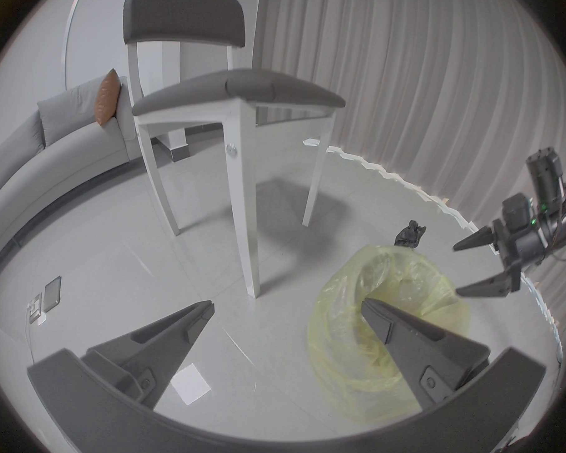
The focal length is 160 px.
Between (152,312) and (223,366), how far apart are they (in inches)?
9.35

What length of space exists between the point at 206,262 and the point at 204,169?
2.272 ft

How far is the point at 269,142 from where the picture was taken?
18.9 centimetres

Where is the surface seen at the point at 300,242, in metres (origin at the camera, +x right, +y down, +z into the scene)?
(0.061, 0.057, 0.568)

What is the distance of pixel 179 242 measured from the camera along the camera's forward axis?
0.507 metres

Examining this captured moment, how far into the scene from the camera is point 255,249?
28.3cm

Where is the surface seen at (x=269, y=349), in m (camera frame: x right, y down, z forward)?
(-0.032, 0.285, 0.320)

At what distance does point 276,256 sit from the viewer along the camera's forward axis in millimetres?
516

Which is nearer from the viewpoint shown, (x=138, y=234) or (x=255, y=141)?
(x=255, y=141)

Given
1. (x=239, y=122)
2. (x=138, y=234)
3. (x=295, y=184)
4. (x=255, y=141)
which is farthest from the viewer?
(x=295, y=184)

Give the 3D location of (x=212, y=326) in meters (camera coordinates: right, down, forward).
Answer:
(-0.173, 0.247, 0.342)

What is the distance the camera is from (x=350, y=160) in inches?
52.16

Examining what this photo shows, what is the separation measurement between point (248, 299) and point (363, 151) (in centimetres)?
146.3

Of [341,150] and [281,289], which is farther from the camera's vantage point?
[341,150]

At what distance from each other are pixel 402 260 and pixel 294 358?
31.2 cm

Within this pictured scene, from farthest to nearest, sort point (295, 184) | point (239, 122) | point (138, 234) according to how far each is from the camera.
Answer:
point (295, 184), point (138, 234), point (239, 122)

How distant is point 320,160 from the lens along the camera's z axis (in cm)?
45.2

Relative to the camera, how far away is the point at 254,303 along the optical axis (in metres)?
0.399

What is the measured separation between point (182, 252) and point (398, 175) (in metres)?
1.530

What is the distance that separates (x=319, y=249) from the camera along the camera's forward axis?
1.811ft

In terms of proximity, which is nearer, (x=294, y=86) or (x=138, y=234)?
(x=294, y=86)

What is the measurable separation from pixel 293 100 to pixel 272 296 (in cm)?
42.5

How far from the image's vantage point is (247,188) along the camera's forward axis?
192 millimetres
